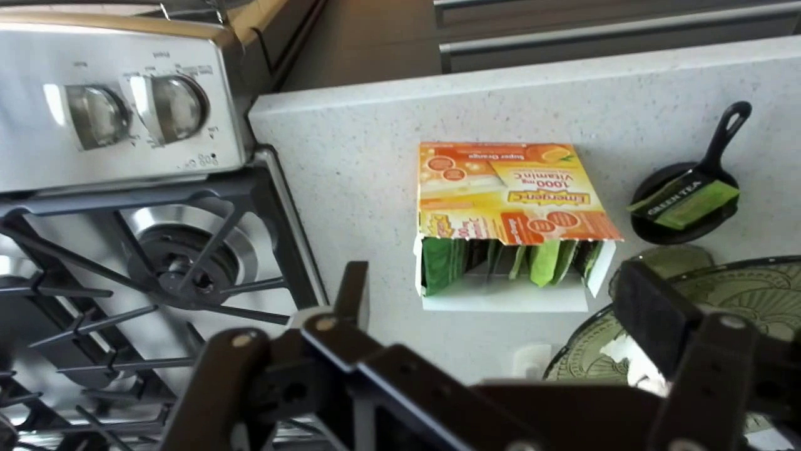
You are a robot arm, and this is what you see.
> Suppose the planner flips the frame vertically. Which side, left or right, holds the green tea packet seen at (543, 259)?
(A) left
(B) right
B
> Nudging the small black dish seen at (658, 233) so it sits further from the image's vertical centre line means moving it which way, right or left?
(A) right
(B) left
A
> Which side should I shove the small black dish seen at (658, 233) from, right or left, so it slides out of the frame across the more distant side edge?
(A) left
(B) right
B
